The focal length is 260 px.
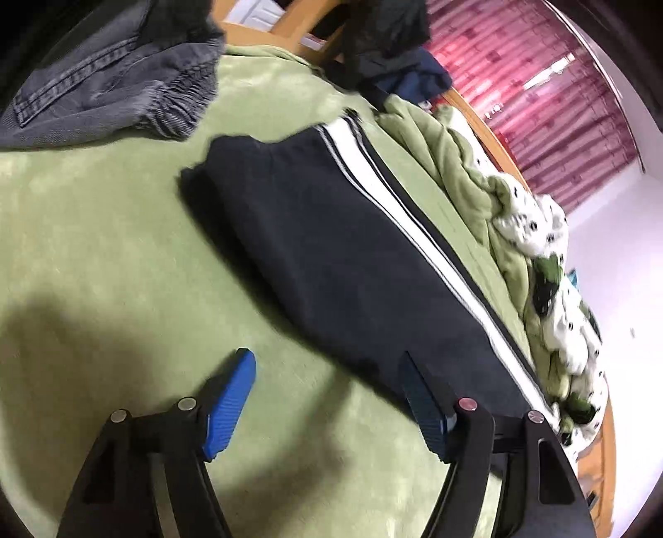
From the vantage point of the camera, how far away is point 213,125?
0.532 ft

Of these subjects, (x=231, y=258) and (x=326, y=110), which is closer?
(x=231, y=258)

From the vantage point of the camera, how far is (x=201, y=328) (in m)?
0.10

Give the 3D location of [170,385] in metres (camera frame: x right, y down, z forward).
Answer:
(-0.061, 0.038, 0.080)

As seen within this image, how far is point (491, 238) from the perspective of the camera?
598 millimetres

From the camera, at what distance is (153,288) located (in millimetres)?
92

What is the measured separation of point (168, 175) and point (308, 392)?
0.14 m

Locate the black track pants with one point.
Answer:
(356, 265)

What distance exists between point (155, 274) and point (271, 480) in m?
0.10

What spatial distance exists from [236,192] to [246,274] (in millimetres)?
43

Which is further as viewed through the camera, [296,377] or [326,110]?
[326,110]

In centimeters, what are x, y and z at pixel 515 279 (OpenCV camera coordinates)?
(55.1, -2.3, 59.6)

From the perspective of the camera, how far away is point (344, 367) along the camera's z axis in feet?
0.46

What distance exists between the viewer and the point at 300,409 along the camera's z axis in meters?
0.11

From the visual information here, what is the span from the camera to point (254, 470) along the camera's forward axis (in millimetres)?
83

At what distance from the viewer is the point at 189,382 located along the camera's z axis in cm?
8.6

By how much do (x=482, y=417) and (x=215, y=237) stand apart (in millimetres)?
142

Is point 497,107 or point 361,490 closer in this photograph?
point 361,490
